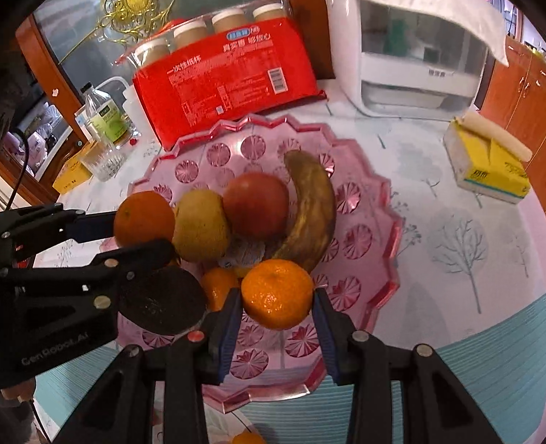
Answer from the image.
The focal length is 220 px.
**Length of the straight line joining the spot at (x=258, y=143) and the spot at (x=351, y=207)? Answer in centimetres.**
12.8

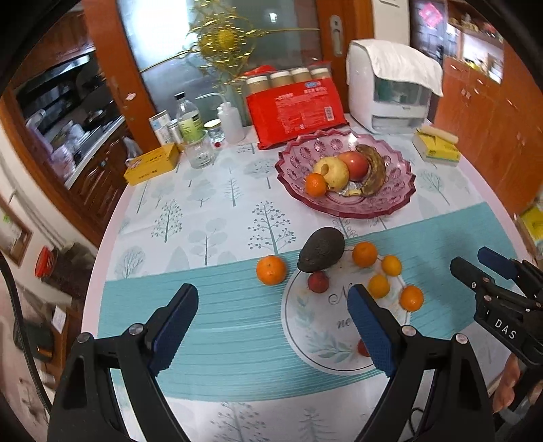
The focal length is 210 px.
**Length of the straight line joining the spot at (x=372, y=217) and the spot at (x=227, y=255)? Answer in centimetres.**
24.9

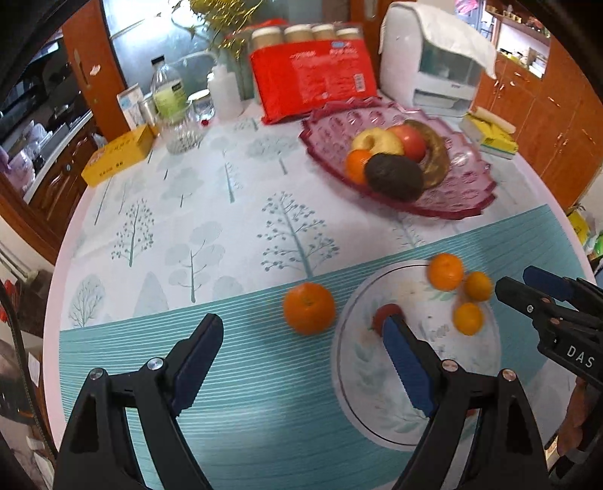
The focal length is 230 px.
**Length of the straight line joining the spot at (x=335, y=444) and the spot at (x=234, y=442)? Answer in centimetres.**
9.1

